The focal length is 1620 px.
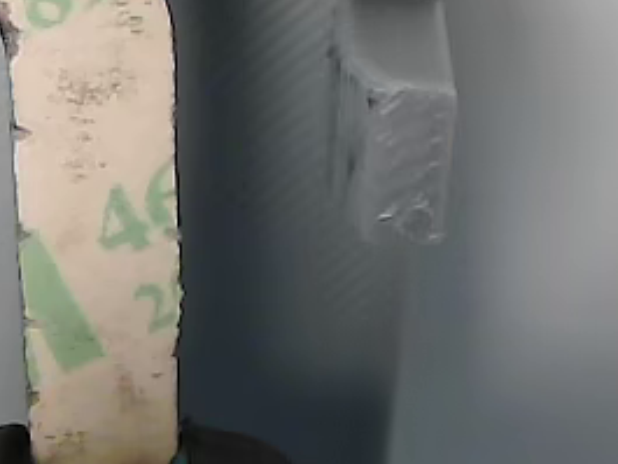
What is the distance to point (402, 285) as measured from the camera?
14.3 cm

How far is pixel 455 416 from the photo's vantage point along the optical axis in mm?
209

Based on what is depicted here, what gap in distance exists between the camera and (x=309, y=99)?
0.14m

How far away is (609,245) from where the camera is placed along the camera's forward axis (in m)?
0.20

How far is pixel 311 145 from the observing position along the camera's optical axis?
0.14 m

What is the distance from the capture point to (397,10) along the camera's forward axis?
126 mm

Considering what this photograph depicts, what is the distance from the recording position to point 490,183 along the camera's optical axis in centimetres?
19.4

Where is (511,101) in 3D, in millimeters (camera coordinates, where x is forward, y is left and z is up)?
(189, -24, 15)

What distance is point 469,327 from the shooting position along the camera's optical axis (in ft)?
0.67

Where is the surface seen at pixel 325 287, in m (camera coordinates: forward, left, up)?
(0.143, -0.001, -0.005)

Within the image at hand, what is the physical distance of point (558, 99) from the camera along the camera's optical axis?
7.43 inches

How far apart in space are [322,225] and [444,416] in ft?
0.25

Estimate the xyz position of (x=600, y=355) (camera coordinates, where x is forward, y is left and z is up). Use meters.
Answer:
(0.205, -0.038, -0.016)
